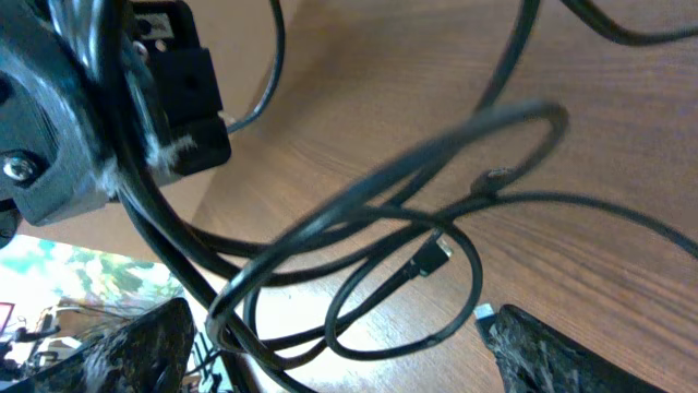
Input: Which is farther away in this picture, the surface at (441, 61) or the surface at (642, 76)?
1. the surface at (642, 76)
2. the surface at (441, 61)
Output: 2. the surface at (441, 61)
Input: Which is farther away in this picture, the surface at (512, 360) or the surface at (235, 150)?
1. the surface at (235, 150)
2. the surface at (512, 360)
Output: 1. the surface at (235, 150)
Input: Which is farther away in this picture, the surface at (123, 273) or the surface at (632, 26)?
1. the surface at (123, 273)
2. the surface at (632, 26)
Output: 1. the surface at (123, 273)
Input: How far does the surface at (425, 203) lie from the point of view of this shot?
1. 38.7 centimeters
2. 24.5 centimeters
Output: 1. 38.7 centimeters
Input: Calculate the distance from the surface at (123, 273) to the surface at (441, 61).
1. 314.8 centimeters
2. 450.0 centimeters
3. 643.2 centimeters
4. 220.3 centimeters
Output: 4. 220.3 centimeters
